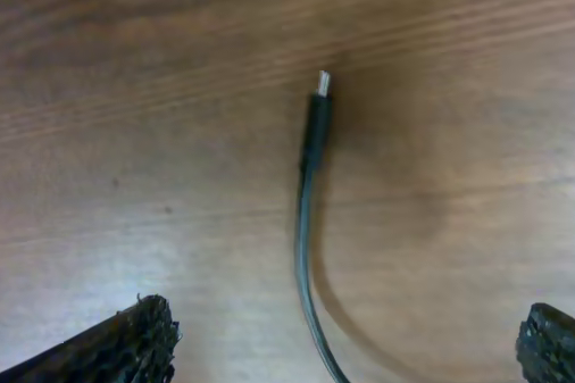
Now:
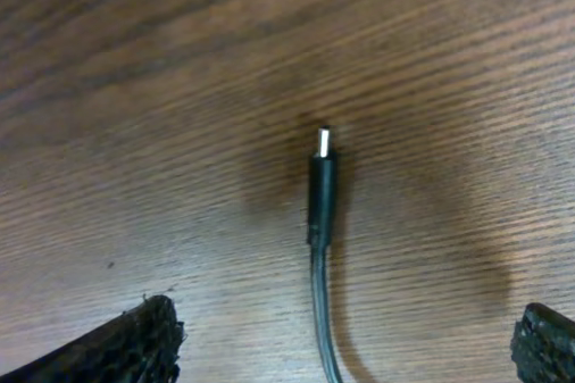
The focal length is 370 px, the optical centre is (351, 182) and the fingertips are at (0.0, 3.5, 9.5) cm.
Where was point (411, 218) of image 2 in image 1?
[389, 161]
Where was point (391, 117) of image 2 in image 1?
[382, 72]
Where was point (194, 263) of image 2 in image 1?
[195, 187]
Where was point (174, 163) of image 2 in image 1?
[189, 93]
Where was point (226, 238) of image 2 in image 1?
[226, 166]
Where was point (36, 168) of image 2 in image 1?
[59, 86]
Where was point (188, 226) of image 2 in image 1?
[193, 152]
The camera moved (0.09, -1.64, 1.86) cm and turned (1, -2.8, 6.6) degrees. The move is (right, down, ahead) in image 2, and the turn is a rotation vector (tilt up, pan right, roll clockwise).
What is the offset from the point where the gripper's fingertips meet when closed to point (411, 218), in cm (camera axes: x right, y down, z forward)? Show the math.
Match in image 1: (389, 161)
Lens distortion: small
Without the rotation = (389, 161) rotated by (-1, 2.8, -6.6) degrees = (405, 162)
Parallax in y = 162 − 218 = -56 px
Pixels from centre = 162 − 182 = -20 px
Depth = (focal length × move down − pixels from centre × move ahead) / parallax = (370 × (-1.64) − (-20) × 1.86) / (-56) = (-606.8 − (-37.2)) / (-56) = -569.6 / (-56) = 10.2 cm
Right of the camera = (x − centre x) × depth / focal length = (411 − 351) × 10.2 / 370 = 1.7 cm
Down from the camera = (y − centre y) × depth / focal length = (218 − 182) × 10.2 / 370 = 1.0 cm
From the fingertips = (right, down, depth) − fingertips = (1.7, 1.0, 10.2) − (0.0, 3.5, 9.5) = (1.7, -2.5, 0.7) cm
Between the fingers? no
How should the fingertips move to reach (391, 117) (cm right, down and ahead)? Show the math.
Match in image 1: (382, 72)
Lens distortion: small
Without the rotation = (382, 72) rotated by (-1, 2.8, -6.6) degrees = (388, 75)
Parallax in y = 75 − 117 = -42 px
Pixels from centre = 75 − 182 = -107 px
Depth = (focal length × move down − pixels from centre × move ahead) / parallax = (370 × (-1.64) − (-107) × 1.86) / (-42) = (-606.8 − (-199.02)) / (-42) = -407.78 / (-42) = 9.7 cm
Right of the camera = (x − centre x) × depth / focal length = (391 − 351) × 9.7 / 370 = 1.0 cm
Down from the camera = (y − centre y) × depth / focal length = (117 − 182) × 9.7 / 370 = -1.7 cm
From the fingertips = (right, down, depth) − fingertips = (1.0, -1.7, 9.7) − (0.0, 3.5, 9.5) = (1.0, -5.2, 0.2) cm
Between the fingers? no
